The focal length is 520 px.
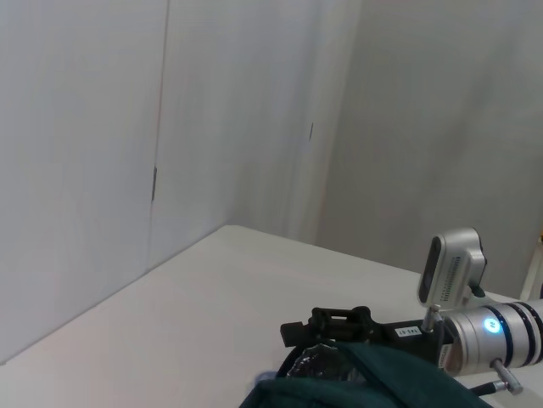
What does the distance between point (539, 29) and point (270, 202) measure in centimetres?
87.0

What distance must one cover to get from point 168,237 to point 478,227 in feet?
3.657

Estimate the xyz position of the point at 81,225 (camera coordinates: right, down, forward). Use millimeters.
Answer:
(-187, 20, 527)

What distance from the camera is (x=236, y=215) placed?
96.2 cm

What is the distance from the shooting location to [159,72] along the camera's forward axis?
0.585 metres

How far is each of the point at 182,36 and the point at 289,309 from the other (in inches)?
14.55

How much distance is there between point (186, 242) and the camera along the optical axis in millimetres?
789

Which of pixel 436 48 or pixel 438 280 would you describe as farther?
pixel 436 48

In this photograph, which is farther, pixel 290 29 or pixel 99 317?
pixel 290 29

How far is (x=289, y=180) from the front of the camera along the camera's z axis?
124.0cm

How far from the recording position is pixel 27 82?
0.412 metres

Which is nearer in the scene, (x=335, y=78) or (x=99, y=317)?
(x=99, y=317)

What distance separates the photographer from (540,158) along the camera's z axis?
144.5 centimetres

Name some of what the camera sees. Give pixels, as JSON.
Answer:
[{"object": "bag", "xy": [382, 382]}]

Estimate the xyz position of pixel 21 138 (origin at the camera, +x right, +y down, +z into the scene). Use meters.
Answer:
(-0.197, -0.055, 0.422)

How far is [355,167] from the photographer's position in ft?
5.248

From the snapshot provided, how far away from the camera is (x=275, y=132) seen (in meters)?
1.038

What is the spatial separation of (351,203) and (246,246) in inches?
32.32
